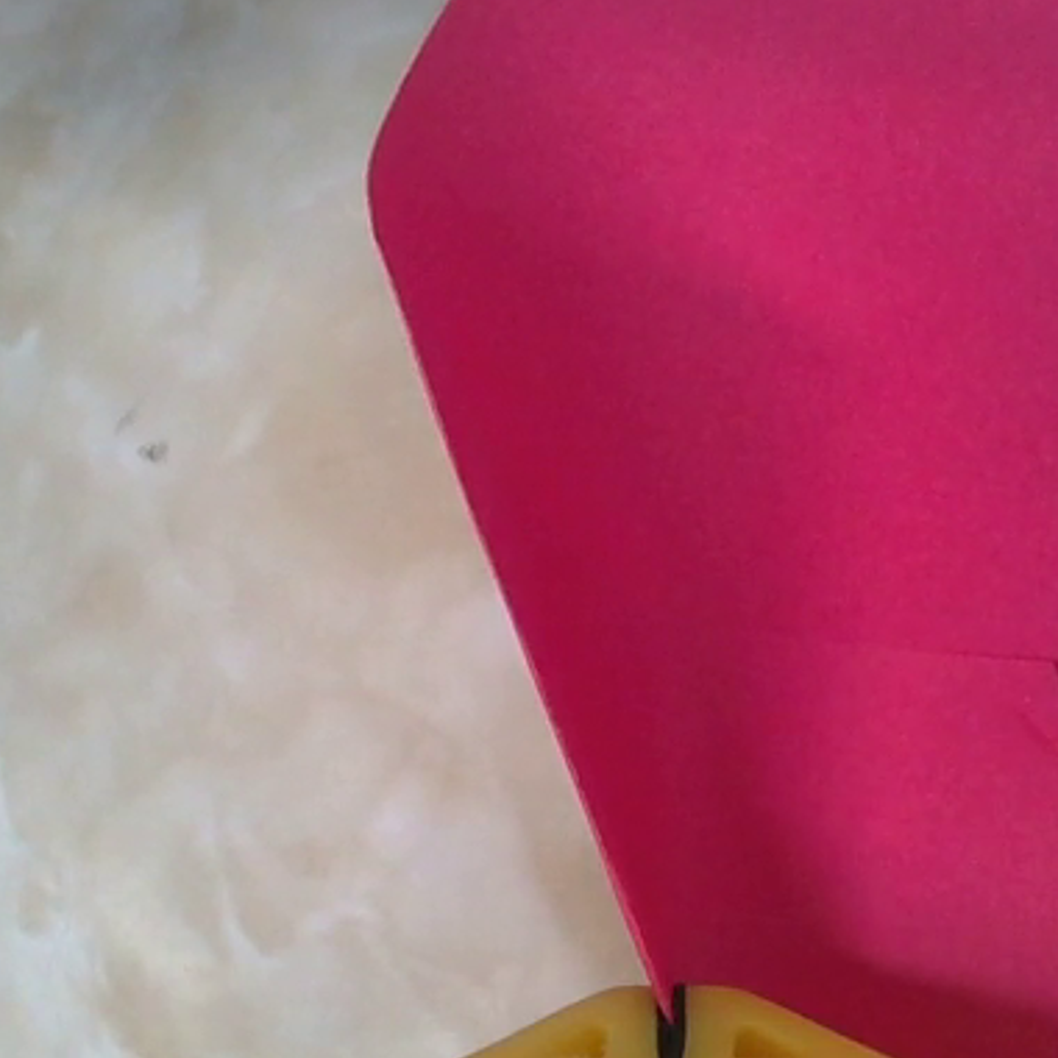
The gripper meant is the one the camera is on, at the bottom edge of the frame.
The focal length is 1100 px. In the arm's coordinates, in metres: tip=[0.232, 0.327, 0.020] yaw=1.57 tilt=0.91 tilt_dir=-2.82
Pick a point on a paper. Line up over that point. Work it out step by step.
Paper: pixel (800, 263)
Going straight down, the gripper lands at: (719, 1053)
Error right in the image ≈ 0.014 m
Error up in the image ≈ 0.085 m
Image right, in the arm's axes = (cos(yaw), sin(yaw)) = (cos(1.57), sin(1.57)) = (0.001, 1.000)
Image up, in the arm's axes = (-sin(yaw), cos(yaw)) = (-1.000, 0.001)
Move = error right × image right + error up × image up = 0.014 × (0.001, 1.000) + 0.085 × (-1.000, 0.001) = (-0.085, 0.014) m
Target = tip + move = (0.232, 0.327) + (-0.085, 0.014) = (0.147, 0.341) m
Length of the move = √((-0.085)² + 0.014²) = 0.086 m
Already lined up (within 0.02 m)? 0.086 ≥ 0.02, so no
